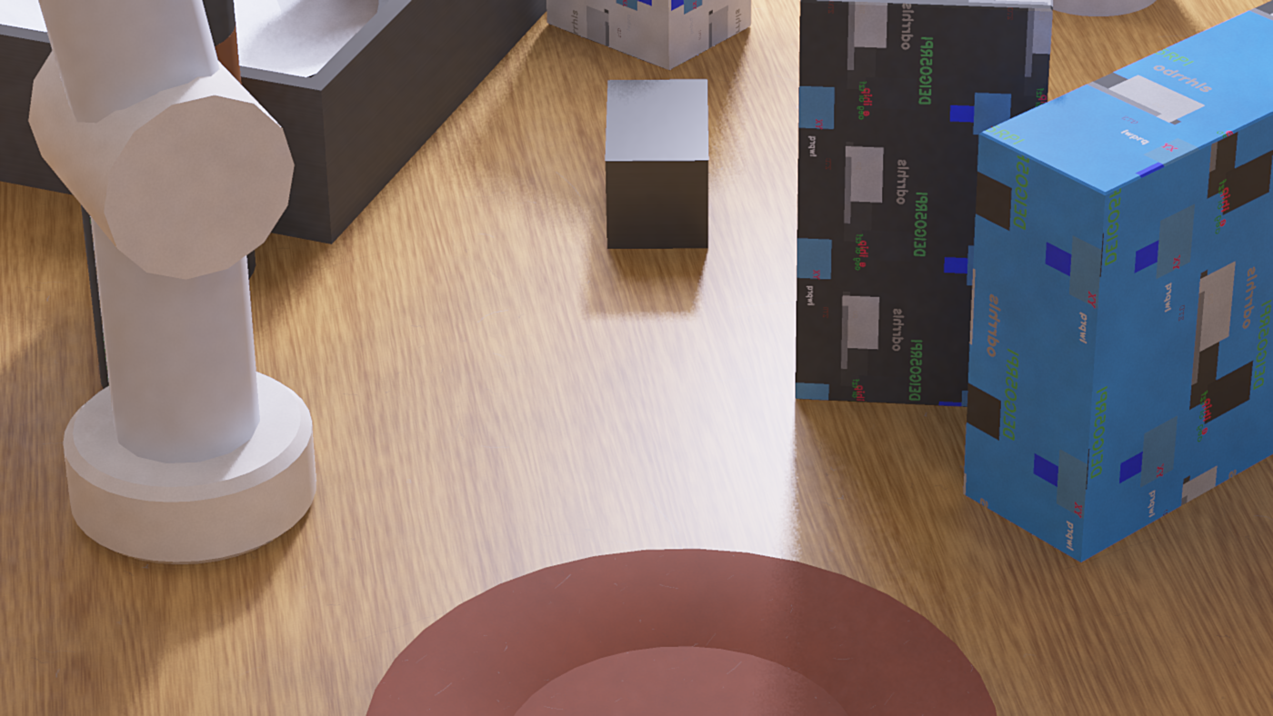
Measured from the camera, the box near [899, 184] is 4.4 feet away.
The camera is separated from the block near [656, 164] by 4.9 feet.
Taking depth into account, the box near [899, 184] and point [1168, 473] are 0.5 feet apart.
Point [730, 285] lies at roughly 4.8 feet from the camera.
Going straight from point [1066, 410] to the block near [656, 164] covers 0.9 feet.
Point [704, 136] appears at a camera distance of 4.9 feet.
